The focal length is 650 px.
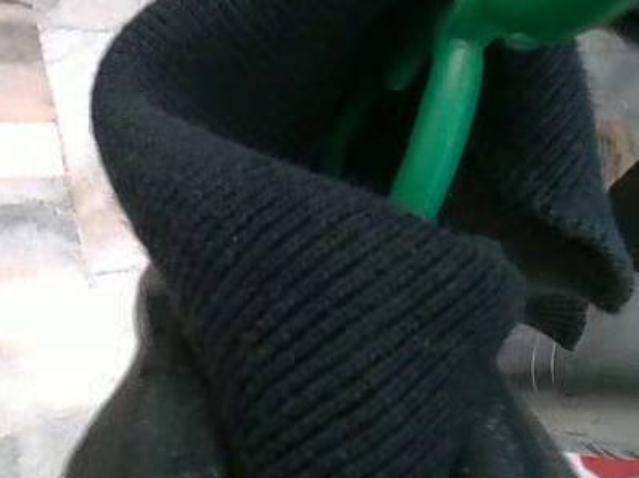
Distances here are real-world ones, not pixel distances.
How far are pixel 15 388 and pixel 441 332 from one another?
848 millimetres

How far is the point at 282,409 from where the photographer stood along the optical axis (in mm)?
53

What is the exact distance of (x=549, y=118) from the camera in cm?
7.4

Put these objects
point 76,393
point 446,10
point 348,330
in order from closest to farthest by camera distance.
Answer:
point 348,330
point 446,10
point 76,393

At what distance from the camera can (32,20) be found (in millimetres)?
1106

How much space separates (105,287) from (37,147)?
271 millimetres

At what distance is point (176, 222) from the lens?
60 millimetres

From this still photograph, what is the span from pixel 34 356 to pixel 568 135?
855 mm

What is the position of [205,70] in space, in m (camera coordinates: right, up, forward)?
(-0.014, 0.020, 0.078)

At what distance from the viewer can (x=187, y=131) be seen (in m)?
0.068

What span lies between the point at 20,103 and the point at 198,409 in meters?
1.090

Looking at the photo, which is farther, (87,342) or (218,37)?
(87,342)

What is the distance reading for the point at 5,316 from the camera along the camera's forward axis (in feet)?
2.716

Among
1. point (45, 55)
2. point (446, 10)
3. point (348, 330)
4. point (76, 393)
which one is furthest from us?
point (45, 55)

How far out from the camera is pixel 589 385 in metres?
0.272

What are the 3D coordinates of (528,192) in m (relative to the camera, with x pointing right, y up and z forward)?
(0.023, 0.005, 0.077)

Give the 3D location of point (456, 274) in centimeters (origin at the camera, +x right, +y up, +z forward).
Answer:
(1.2, -0.3, 5.8)

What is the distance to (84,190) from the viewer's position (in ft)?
3.137

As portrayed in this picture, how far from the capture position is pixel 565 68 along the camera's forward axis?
7.4 cm

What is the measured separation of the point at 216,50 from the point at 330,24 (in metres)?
0.014

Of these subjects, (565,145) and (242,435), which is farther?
(565,145)

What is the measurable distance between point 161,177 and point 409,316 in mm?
27

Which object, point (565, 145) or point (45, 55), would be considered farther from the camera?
point (45, 55)
